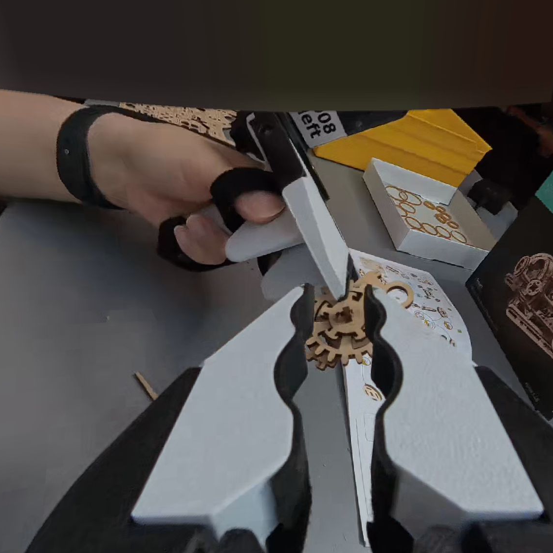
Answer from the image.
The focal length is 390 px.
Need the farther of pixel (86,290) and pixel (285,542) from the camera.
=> pixel (86,290)
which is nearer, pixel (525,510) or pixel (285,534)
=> pixel (525,510)
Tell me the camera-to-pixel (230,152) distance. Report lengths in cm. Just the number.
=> 26.6
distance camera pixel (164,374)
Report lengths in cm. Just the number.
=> 25.9
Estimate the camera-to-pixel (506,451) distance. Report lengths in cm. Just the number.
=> 6.4
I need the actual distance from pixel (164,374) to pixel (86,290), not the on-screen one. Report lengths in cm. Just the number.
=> 8.4
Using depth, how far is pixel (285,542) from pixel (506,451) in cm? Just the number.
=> 17.7
